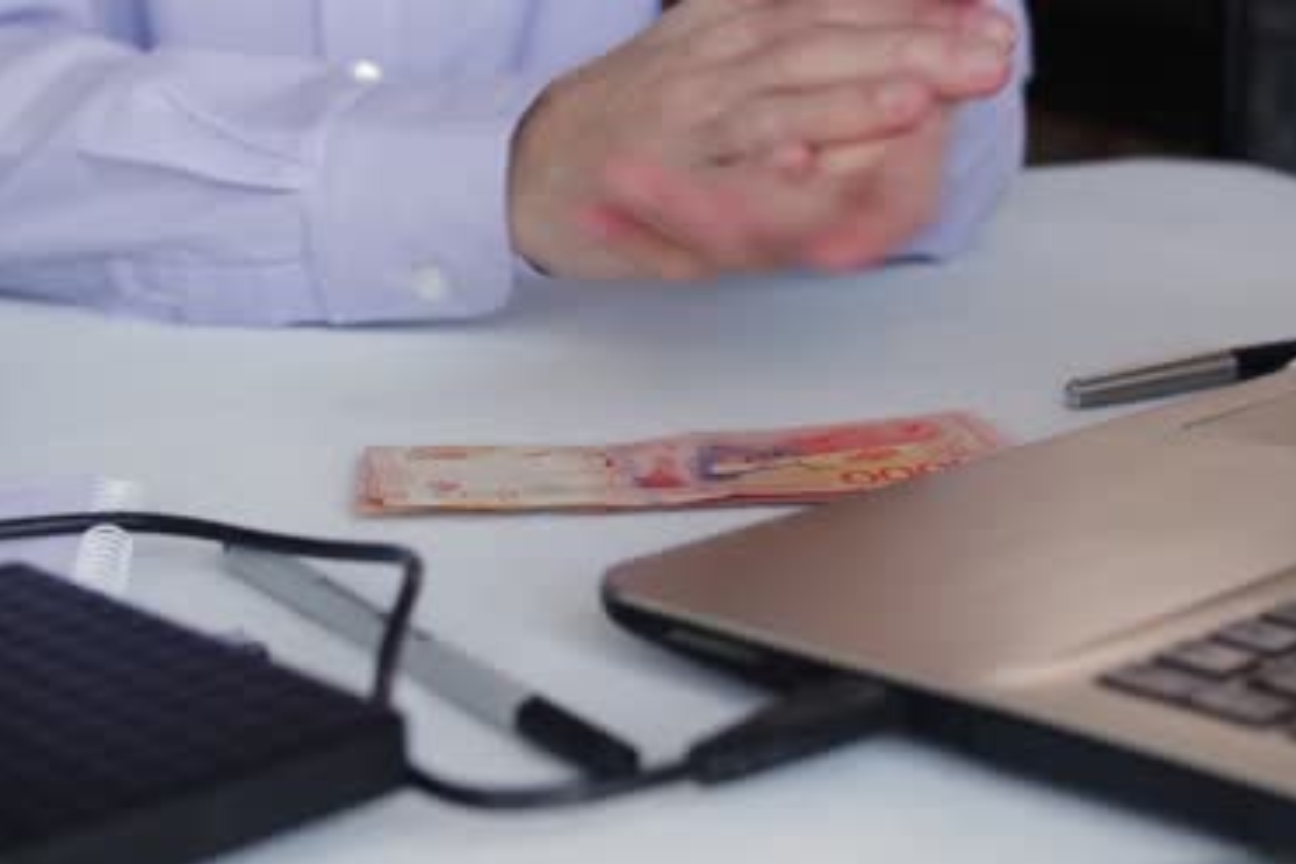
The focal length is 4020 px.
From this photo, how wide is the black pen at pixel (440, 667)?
10 mm
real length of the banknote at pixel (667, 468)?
154 mm
